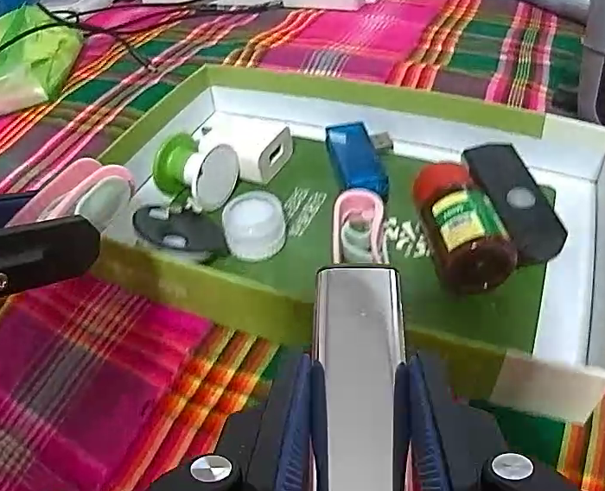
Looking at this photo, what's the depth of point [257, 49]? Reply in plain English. Its depth is about 15.2in.
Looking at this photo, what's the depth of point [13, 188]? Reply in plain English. Its depth is about 12.0in.
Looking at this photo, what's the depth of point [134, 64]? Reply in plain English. Its depth is about 16.2in.
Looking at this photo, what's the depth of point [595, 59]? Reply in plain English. Its depth is about 9.6in.
